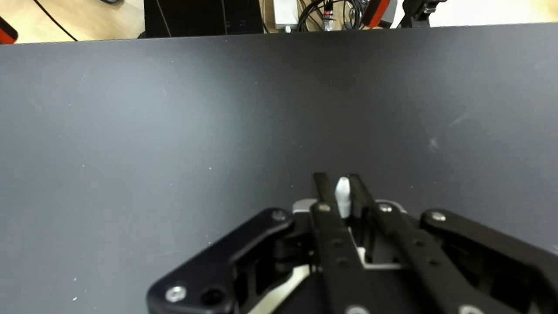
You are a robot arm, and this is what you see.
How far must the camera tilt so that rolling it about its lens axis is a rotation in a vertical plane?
approx. 72°
